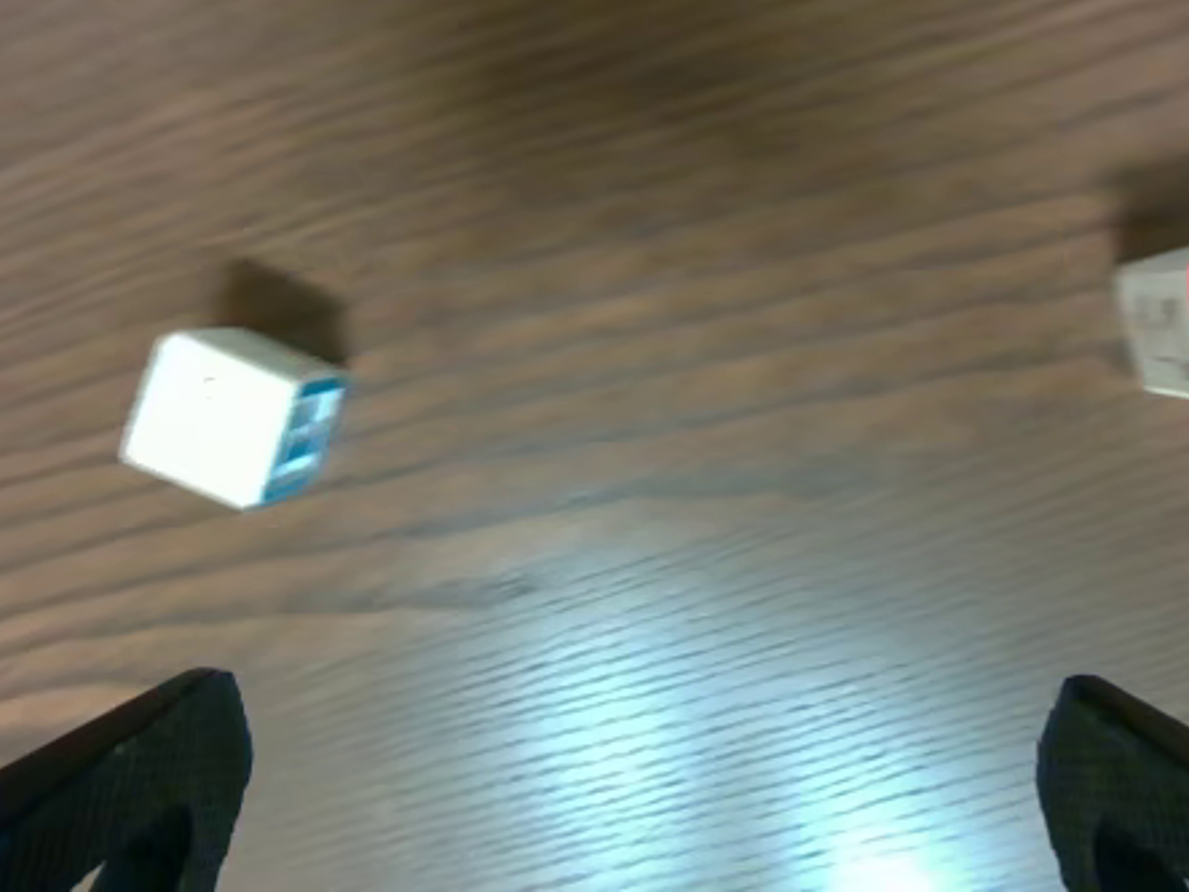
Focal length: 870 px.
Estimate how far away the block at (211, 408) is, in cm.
18.6
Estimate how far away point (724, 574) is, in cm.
21.3
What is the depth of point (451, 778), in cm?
22.3
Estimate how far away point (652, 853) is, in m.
0.22
